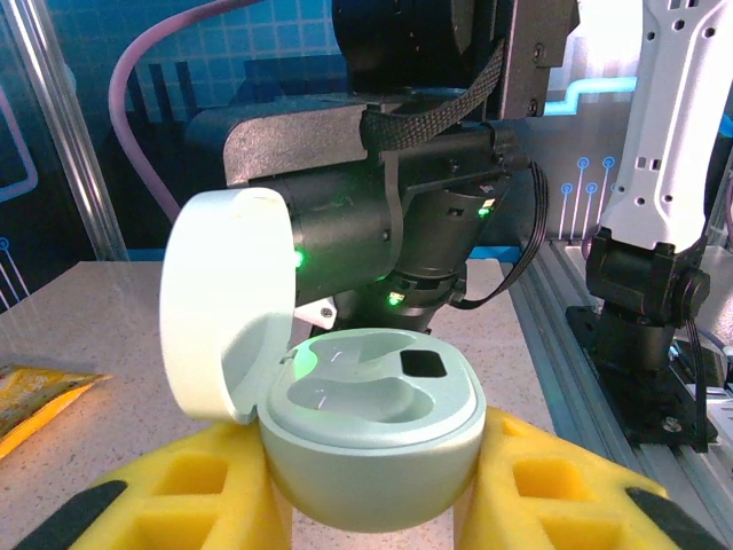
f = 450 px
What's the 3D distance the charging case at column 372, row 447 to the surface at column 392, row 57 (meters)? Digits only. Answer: 0.146
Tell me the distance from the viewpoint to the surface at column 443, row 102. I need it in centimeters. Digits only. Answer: 15.1
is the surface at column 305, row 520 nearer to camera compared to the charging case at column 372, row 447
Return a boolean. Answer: false
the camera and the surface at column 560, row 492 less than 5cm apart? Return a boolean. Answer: false
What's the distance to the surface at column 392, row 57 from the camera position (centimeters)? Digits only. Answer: 16.6
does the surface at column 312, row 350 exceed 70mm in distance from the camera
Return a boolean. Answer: true
